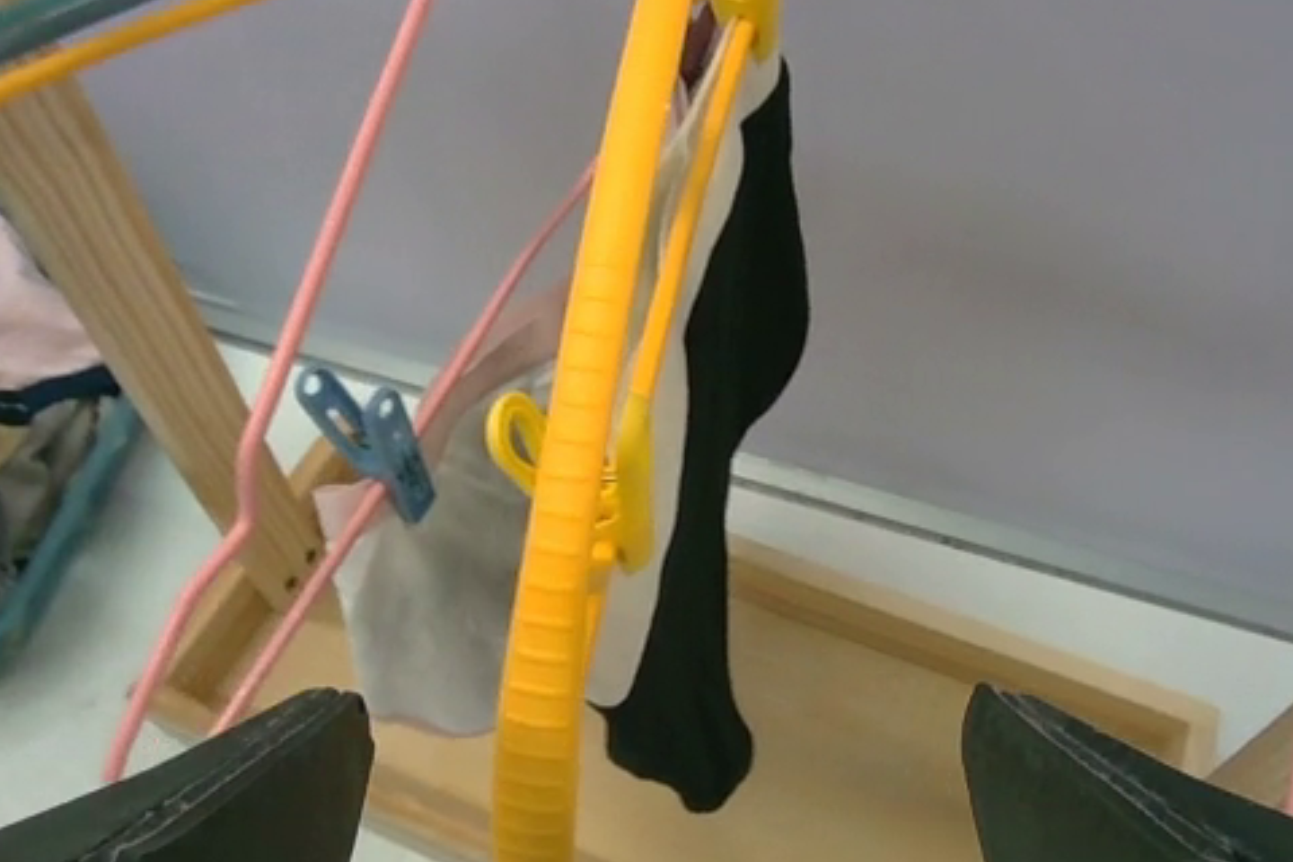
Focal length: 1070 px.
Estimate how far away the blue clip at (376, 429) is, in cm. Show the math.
True size ≈ 2.3 cm
Edges: (346, 459), (402, 405)
Size in pixels = √((402 - 346)² + (459 - 405)²) = 78 px
Depth = focal length × true size / size in pixels = 1070 × 2.3 / 78 = 31.6 cm
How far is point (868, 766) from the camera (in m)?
0.613
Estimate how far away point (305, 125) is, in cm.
63.9
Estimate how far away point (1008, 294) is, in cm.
56.1
